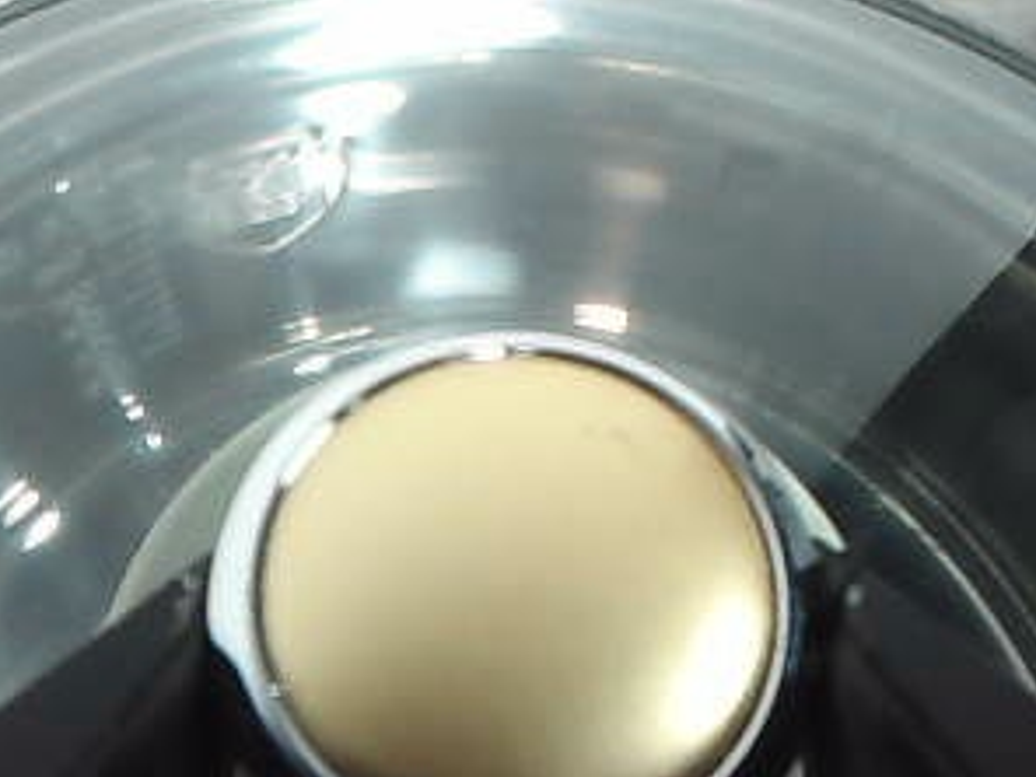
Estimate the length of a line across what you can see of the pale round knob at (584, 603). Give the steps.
True size ≈ 3.6 cm
Edge pixels: (260, 603), (778, 603)
Size in pixels = 778 - 260 = 518 px
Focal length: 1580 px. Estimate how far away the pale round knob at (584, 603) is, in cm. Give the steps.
Distance from the camera = focal length · true size / size in pixels = 1580 · 3.6 / 518 = 11.0 cm
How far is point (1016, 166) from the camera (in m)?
0.206
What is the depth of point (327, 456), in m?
0.116
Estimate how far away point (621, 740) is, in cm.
10.5
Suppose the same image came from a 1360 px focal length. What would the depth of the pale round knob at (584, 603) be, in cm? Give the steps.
Distance from the camera = focal length · true size / size in pixels = 1360 · 3.6 / 518 = 9.5 cm
